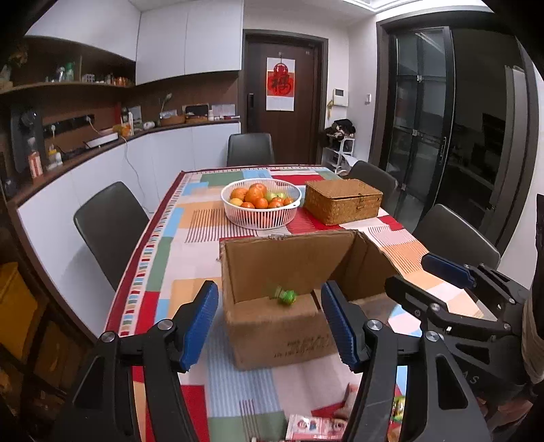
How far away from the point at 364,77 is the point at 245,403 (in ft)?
8.133

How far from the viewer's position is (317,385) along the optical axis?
247 mm

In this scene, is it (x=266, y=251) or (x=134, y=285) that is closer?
(x=266, y=251)

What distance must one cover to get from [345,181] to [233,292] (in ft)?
1.916

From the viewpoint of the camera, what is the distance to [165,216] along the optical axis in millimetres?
649

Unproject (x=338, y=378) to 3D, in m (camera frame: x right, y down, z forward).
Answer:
(0.107, 0.229, 0.253)

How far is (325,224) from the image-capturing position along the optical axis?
63.3 cm

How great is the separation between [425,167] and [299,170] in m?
1.089

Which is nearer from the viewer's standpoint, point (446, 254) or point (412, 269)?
point (412, 269)

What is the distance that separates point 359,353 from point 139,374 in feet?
1.152

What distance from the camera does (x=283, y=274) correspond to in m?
0.355

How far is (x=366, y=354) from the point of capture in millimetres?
65

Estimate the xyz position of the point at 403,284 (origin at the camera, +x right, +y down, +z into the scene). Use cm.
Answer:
(9.5, 3.8, 12.3)

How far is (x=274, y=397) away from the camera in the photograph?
0.763 ft

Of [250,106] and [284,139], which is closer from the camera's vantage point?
[250,106]

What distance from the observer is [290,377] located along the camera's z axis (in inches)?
10.28

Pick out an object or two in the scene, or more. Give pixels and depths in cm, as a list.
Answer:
- wicker box [343, 201]: 59.7 cm
- green lollipop [286, 296]: 36.7 cm
- open cardboard box [279, 336]: 20.7 cm

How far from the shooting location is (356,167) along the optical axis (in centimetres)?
100.4
